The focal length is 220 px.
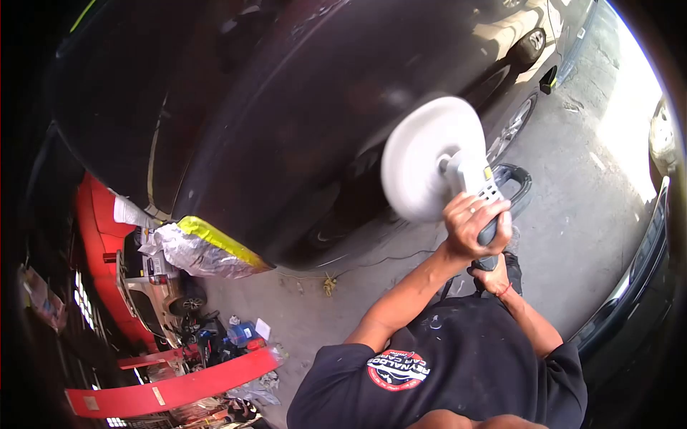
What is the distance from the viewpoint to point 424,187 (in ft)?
1.164

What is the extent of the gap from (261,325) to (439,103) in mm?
3074

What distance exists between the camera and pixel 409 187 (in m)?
0.352

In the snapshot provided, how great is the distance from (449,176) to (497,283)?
263mm

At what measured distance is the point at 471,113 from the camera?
0.321m

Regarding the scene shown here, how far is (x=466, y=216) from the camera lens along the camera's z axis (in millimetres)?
258

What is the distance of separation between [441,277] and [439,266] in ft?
0.064

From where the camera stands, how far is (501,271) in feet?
1.244

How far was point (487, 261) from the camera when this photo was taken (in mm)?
374

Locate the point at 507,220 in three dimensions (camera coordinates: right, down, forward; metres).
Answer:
(0.203, 0.002, 0.228)

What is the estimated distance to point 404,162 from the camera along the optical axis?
32.9 centimetres

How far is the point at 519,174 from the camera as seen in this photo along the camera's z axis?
0.937 ft

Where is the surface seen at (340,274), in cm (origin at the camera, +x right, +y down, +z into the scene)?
(-6.5, 42.5, 166.8)

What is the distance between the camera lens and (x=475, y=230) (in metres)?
0.239

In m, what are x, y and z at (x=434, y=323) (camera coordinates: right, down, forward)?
(0.161, 0.195, 0.356)
